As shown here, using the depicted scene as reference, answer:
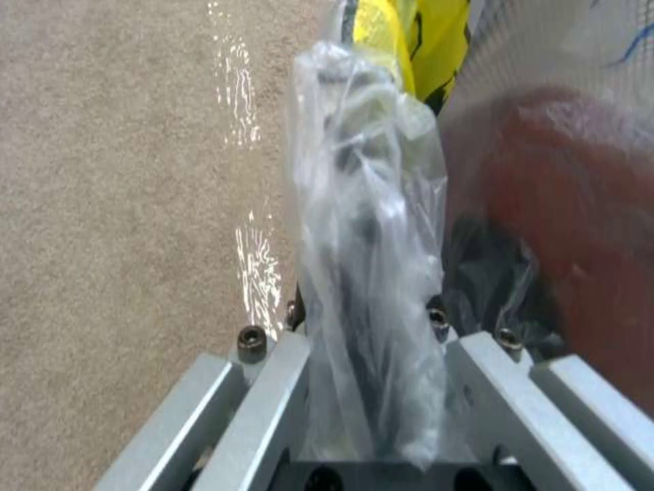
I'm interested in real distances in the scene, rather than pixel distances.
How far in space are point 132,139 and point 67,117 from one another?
7.5 cm

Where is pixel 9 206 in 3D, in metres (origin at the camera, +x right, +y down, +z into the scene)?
(-0.317, -0.029, 0.329)

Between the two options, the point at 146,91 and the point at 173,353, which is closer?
the point at 173,353

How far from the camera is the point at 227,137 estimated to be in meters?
0.347

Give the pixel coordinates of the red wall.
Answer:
[565,225]

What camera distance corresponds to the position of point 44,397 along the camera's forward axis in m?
0.289

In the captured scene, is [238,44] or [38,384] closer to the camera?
[38,384]

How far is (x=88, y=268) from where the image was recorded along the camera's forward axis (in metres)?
0.316

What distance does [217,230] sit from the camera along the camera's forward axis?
0.324 m

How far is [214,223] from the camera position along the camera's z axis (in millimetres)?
326

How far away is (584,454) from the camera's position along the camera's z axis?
0.061m

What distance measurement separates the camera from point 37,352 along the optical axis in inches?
11.75

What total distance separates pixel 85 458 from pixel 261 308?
17.3cm

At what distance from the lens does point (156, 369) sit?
0.296 meters

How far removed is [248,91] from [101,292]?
0.682 ft

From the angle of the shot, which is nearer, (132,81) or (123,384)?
(123,384)

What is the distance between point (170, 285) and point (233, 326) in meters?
0.068

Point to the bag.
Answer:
[368,239]

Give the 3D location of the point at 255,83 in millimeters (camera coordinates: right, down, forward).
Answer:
(-79, -131, 361)
